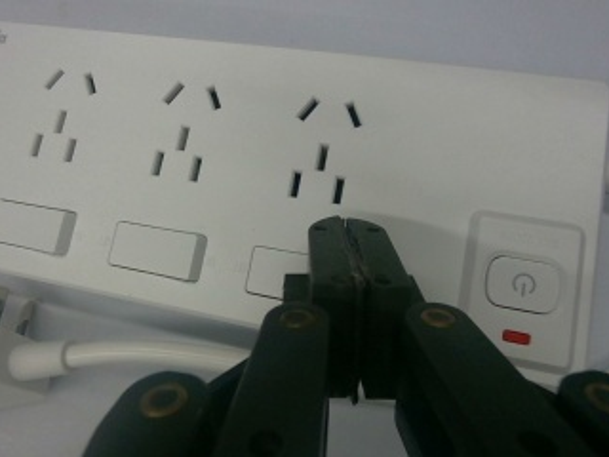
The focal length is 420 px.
the location of the power button at (x=522, y=280) relative to the power strip at (x=141, y=158), in camera left/right, up/down, forward/back: 10.8 cm right, 3.5 cm down and 2.2 cm back
The side of the image the power strip must move toward to reach the small red indicator is the right.
The answer for where the small red indicator is vertically in the image relative to the power strip is down.
